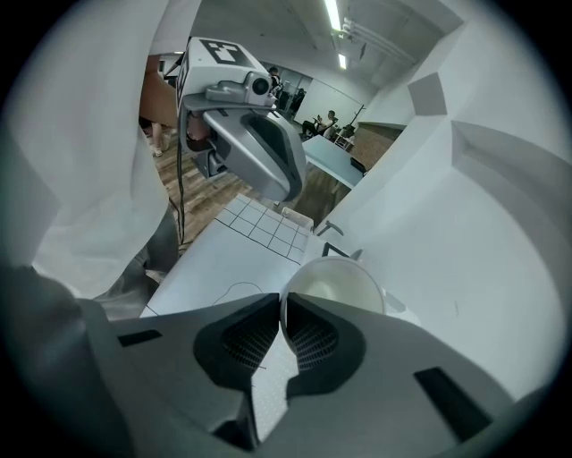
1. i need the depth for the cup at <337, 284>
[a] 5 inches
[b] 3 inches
[a] 5 inches
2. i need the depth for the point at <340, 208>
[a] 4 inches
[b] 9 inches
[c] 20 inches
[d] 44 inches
[d] 44 inches
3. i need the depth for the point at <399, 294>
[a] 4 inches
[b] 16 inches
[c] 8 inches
[b] 16 inches
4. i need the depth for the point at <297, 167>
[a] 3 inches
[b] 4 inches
[b] 4 inches
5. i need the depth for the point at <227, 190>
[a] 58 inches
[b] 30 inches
[a] 58 inches
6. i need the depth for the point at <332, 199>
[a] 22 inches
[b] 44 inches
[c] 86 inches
[c] 86 inches
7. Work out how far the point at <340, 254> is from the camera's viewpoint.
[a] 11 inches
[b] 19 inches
[b] 19 inches
